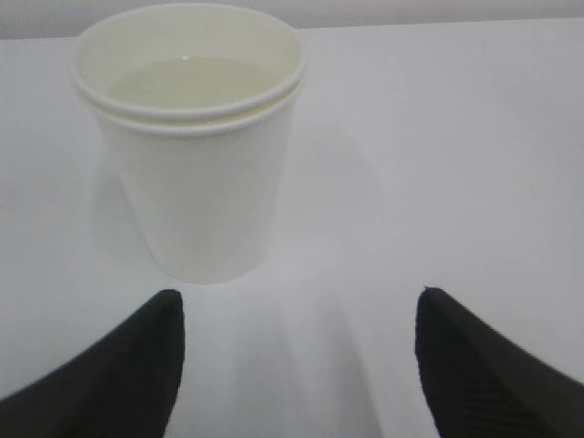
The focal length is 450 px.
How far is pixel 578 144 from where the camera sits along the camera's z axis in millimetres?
267

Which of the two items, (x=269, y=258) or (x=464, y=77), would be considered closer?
(x=269, y=258)

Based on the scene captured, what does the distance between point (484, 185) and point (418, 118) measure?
0.218ft

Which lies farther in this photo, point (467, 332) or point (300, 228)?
point (300, 228)

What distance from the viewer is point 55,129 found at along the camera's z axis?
0.822ft

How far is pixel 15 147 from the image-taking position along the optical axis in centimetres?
23.6

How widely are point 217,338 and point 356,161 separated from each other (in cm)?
12.5

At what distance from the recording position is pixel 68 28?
0.35 m

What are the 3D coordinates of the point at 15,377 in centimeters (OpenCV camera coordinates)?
(-9.1, 5.7, 14.9)

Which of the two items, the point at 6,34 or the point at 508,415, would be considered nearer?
the point at 508,415

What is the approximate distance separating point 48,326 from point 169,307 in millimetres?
85

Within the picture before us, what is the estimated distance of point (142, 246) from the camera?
19.3 centimetres

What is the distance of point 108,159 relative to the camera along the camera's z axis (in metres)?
0.23

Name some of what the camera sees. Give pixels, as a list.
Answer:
- paper cup [196,147]

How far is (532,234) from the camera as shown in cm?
21.0

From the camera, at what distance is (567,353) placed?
166 millimetres

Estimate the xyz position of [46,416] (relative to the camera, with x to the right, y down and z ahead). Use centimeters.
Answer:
(-3.5, 3.0, 6.5)

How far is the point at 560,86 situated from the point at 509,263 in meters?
0.19
